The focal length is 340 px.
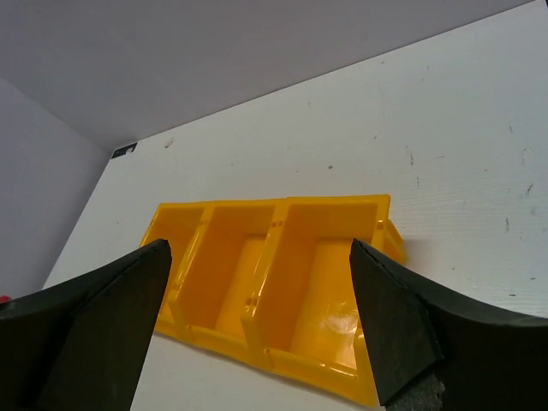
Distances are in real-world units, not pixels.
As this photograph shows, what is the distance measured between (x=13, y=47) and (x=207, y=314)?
0.738 m

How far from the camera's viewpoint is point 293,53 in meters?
0.589

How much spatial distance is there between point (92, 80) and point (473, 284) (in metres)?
0.832

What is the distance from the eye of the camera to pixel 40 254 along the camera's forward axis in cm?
81.9

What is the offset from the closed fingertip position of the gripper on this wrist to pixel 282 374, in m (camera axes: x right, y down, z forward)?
(0.014, 0.146, 0.182)

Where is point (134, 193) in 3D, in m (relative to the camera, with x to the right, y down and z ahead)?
(-0.321, -0.040, 0.769)

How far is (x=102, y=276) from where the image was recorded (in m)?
0.098

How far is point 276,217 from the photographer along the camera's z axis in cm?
37.9

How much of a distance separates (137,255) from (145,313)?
0.021 m

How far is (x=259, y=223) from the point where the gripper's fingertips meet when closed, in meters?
0.294

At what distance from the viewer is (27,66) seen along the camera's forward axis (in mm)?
757

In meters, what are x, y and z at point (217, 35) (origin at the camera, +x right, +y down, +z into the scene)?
(-0.100, -0.311, 0.591)

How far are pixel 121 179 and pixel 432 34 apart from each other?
2.438 feet

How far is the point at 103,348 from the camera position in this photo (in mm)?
91

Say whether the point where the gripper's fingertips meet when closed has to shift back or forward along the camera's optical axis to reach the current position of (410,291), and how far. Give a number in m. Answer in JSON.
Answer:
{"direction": "back", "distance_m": 0.062}

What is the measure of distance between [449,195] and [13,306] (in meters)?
0.385

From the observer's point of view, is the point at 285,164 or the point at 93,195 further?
the point at 93,195

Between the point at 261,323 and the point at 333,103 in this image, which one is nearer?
the point at 261,323

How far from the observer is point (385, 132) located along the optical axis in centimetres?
46.0

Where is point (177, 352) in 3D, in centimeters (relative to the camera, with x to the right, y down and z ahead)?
(-13.3, 19.4, 45.8)

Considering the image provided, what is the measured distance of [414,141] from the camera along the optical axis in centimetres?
42.5

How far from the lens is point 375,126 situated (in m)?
0.475

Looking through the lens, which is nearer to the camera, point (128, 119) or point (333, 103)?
point (333, 103)

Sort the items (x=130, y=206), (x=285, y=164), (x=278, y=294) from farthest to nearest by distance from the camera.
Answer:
1. (x=130, y=206)
2. (x=285, y=164)
3. (x=278, y=294)

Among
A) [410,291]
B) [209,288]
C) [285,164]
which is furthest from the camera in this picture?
[285,164]

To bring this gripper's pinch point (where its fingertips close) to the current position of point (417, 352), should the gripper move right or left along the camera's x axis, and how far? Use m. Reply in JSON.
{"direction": "right", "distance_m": 0.041}

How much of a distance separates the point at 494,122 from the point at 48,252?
0.960m
